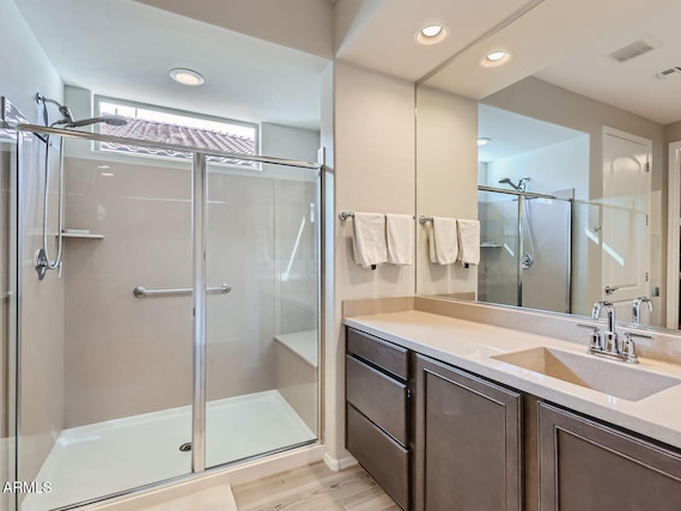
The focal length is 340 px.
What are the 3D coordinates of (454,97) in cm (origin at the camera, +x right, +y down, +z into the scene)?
(74, -103, 219)

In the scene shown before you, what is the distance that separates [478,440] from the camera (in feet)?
3.79

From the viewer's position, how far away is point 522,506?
3.31 feet

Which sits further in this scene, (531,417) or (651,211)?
(651,211)

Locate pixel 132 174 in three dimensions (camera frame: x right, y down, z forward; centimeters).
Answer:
(-152, -60, 252)

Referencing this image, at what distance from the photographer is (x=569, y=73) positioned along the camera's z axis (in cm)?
165

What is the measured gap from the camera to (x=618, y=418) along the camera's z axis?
0.79 m

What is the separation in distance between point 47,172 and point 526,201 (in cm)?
272

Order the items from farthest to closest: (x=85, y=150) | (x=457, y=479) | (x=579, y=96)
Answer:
(x=85, y=150), (x=579, y=96), (x=457, y=479)

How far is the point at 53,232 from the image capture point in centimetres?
207

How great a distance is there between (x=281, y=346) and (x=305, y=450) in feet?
2.74

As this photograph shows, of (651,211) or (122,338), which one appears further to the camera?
(122,338)

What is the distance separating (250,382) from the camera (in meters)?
2.73

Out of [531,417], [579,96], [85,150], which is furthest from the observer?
[85,150]

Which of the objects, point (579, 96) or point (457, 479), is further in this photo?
point (579, 96)

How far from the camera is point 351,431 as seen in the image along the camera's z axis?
6.38 feet

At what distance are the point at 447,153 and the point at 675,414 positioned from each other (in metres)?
1.81

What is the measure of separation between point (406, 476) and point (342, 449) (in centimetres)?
64

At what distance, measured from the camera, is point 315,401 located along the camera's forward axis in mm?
2199

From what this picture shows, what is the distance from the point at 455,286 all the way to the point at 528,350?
85 cm

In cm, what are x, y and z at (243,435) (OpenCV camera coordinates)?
(-64, 119, 226)

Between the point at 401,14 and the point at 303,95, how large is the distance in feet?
3.43

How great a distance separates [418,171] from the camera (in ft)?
7.38
